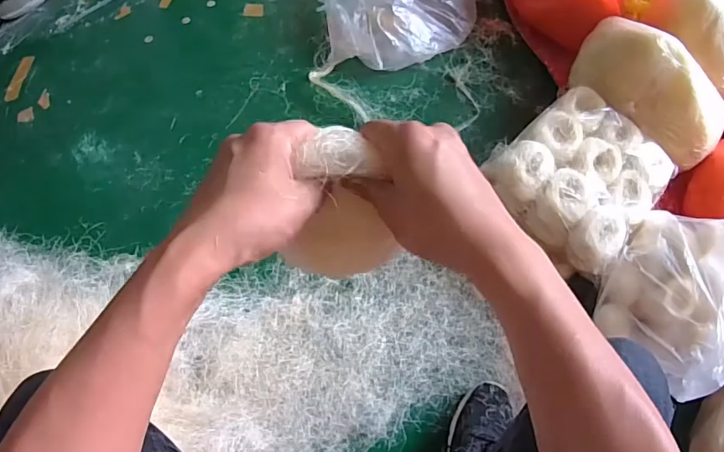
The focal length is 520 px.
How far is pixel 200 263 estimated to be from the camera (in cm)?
28.0

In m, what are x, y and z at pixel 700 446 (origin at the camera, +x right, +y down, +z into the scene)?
(0.638, 0.369, 0.731)

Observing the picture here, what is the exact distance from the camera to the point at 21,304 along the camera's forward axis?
638 millimetres

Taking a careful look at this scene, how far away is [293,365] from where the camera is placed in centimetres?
80.4

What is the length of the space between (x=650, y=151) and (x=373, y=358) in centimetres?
63.6

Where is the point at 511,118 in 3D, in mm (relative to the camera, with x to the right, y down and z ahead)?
(324, -237, 1069)

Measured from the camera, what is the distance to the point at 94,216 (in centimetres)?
91.0

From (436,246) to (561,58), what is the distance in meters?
0.939

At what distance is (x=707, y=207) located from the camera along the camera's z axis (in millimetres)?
854

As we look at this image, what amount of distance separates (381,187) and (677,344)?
0.670m

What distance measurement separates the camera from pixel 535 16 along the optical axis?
107.9cm

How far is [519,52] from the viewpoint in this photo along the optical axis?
3.727 feet

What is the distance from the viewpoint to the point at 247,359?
2.584 ft

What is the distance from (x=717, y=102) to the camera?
86.4 centimetres

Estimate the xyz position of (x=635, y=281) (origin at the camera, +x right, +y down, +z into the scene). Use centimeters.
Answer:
(46.1, 7.7, 77.6)
